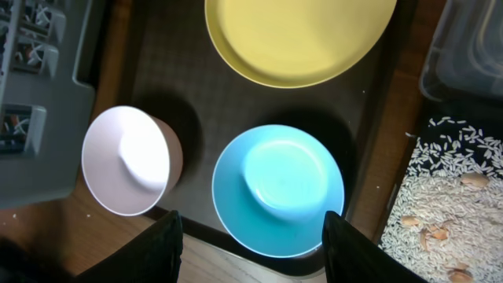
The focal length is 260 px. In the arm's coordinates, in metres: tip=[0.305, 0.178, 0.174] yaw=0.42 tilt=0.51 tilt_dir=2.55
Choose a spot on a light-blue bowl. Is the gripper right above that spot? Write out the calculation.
Light-blue bowl: at (278, 185)
Going straight down, the gripper lands at: (297, 174)
Error right in the picture ≈ -0.019 m
Error up in the picture ≈ -0.013 m
Picture right, in the arm's axes = (cos(yaw), sin(yaw)) = (cos(0.42), sin(0.42)) = (0.913, 0.408)
Picture up, in the arm's axes = (-sin(yaw), cos(yaw)) = (-0.408, 0.913)
Move = error right × picture right + error up × picture up = -0.019 × (0.913, 0.408) + (-0.013) × (-0.408, 0.913) = (-0.012, -0.020) m
New position = tip + move = (0.305, 0.178) + (-0.012, -0.020) = (0.293, 0.158) m
Distance to move = √((-0.012)² + (-0.020)²) = 0.023 m
Lined up (within 0.02 m)? 0.023 ≥ 0.02, so no
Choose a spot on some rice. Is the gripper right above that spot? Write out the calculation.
Rice: at (435, 199)
Going straight down, the gripper lands at: (297, 174)
Error right in the picture ≈ 0.123 m
Error up in the picture ≈ -0.018 m
Picture right, in the arm's axes = (cos(yaw), sin(yaw)) = (cos(0.42), sin(0.42)) = (0.913, 0.408)
Picture up, in the arm's axes = (-sin(yaw), cos(yaw)) = (-0.408, 0.913)
Move = error right × picture right + error up × picture up = 0.123 × (0.913, 0.408) + (-0.018) × (-0.408, 0.913) = (0.120, 0.034) m
New position = tip + move = (0.305, 0.178) + (0.120, 0.034) = (0.425, 0.212) m
Distance to move = √(0.120² + 0.034²) = 0.125 m
Lined up (within 0.02 m)? 0.125 ≥ 0.02, so no
